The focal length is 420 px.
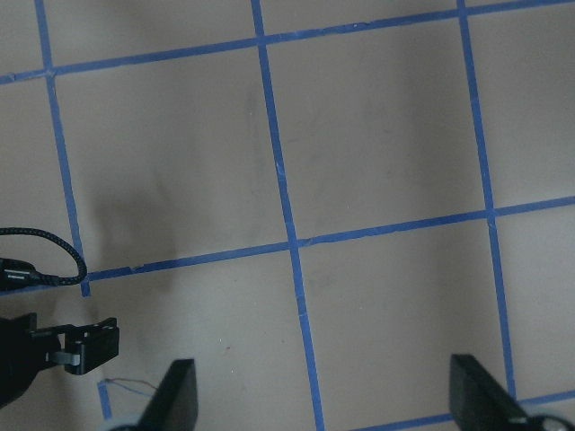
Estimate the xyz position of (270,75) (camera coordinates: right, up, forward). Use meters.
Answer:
(-0.021, 0.161, 0.480)

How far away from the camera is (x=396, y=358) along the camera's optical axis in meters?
0.502

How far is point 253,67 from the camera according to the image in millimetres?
479

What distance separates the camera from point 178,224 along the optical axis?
48.4 centimetres

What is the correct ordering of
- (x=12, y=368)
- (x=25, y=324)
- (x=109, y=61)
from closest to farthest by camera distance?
(x=12, y=368) → (x=25, y=324) → (x=109, y=61)

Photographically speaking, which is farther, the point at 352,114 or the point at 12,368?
the point at 352,114

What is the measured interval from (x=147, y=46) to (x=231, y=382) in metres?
0.401

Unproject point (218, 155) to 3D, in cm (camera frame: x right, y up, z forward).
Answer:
(-8.1, 6.9, 48.2)

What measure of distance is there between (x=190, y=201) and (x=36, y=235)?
0.181 metres

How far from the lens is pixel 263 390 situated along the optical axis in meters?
0.498

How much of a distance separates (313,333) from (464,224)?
222 mm

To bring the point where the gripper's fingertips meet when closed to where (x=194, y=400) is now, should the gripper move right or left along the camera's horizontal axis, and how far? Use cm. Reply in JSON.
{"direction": "left", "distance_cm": 4.5}

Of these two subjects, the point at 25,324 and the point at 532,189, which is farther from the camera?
the point at 532,189

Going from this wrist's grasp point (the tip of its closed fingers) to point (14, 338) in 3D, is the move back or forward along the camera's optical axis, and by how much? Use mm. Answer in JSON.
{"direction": "forward", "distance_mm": 172}

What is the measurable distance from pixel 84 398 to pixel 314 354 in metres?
0.277

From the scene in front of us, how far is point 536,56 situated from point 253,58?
1.092 feet

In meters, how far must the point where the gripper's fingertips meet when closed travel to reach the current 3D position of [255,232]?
0.334

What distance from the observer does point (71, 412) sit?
0.490 meters

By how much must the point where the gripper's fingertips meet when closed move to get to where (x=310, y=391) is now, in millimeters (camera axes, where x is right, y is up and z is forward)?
(13, -152, 340)

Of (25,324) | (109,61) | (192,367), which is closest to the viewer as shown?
(192,367)

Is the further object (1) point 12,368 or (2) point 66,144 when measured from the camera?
(2) point 66,144

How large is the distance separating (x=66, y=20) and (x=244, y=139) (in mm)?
241

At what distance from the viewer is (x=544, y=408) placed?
0.511 metres

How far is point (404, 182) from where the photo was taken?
1.613 ft

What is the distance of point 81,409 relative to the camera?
1.610 ft

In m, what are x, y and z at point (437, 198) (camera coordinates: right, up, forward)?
(0.176, 0.020, 0.494)

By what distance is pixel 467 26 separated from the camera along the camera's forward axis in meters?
0.486
